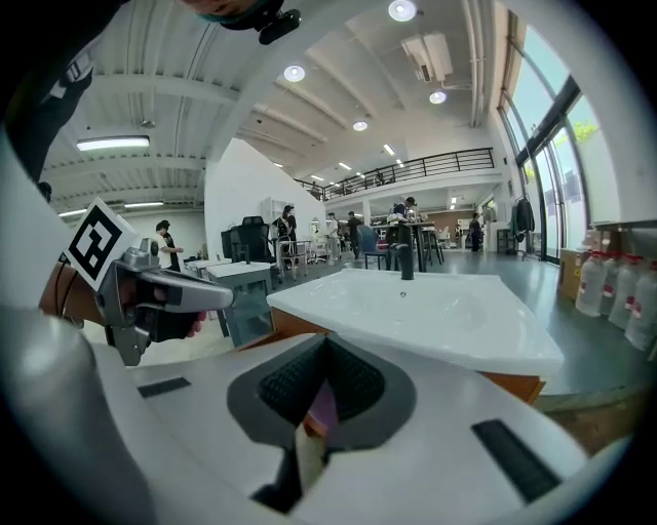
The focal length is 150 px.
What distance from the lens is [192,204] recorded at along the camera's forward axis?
4013 mm

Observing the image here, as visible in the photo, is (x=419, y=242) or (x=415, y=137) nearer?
(x=419, y=242)

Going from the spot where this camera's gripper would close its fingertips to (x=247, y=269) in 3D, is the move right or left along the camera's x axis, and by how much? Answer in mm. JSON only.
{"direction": "left", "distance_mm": 629}

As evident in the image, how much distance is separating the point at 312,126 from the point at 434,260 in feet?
24.58

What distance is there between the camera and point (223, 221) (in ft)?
8.85

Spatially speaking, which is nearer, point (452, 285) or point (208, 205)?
point (452, 285)

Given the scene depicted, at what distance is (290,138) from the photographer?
6.55 m

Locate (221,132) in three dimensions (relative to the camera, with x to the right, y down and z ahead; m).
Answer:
(-1.570, -1.823, 1.577)

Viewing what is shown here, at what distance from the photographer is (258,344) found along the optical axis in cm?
35.4

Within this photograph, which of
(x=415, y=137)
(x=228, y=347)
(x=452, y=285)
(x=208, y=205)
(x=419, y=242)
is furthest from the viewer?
(x=415, y=137)

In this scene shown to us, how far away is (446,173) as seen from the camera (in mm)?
4185

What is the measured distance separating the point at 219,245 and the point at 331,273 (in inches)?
88.49

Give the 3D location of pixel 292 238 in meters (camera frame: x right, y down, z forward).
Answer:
(-0.874, -0.467, 3.502)

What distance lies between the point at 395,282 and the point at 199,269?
2.29 m

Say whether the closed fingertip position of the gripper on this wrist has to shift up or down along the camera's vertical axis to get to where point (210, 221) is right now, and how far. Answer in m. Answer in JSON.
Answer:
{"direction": "up", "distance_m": 0.737}

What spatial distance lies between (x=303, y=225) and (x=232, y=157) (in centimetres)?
275.3

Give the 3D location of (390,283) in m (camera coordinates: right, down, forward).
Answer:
(0.194, 0.080, 0.469)

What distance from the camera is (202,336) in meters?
1.12

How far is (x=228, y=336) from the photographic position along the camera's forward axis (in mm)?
1177

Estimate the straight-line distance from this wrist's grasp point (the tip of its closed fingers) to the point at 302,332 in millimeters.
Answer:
266

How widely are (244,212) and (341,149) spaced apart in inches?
251.00

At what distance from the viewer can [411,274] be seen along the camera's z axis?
1.557 ft

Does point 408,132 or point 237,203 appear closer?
point 237,203

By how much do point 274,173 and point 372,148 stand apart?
5.01 m

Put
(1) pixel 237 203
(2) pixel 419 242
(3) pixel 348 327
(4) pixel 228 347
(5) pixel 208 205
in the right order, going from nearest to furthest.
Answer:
1. (3) pixel 348 327
2. (4) pixel 228 347
3. (2) pixel 419 242
4. (5) pixel 208 205
5. (1) pixel 237 203

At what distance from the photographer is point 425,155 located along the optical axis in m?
4.68

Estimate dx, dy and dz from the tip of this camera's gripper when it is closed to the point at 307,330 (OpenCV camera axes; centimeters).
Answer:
(-4.3, 10.8, 21.7)
